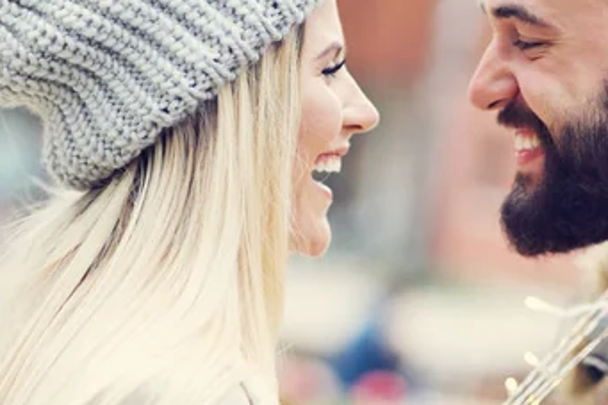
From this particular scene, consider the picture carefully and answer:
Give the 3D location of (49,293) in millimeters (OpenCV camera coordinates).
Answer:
(-476, 169, 2673)

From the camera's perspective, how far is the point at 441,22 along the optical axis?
20144mm

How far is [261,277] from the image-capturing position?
8.83ft

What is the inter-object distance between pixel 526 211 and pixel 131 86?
39.9 inches

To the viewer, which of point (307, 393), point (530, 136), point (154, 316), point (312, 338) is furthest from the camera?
point (312, 338)

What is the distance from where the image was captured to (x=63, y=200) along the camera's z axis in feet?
9.88

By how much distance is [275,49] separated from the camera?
8.99ft

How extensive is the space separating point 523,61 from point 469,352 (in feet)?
32.7

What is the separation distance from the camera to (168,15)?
264 centimetres

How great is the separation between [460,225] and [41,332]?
2563cm

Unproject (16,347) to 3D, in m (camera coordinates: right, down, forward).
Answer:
(-0.52, 0.26, 2.62)

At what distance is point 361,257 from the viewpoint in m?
26.9

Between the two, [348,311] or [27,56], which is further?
[348,311]

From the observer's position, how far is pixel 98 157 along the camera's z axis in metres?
2.70

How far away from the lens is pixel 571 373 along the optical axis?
3.48 metres

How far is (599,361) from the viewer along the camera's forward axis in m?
3.25

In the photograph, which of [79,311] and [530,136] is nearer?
[79,311]

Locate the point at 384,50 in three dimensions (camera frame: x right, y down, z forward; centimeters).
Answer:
(184, -349, 3244)

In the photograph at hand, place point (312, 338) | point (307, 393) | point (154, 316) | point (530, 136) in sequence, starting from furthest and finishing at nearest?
point (312, 338), point (307, 393), point (530, 136), point (154, 316)

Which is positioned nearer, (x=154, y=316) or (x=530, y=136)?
(x=154, y=316)

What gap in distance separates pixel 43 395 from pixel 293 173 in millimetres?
744

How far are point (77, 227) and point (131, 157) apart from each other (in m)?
0.18

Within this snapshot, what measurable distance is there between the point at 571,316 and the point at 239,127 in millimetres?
1213
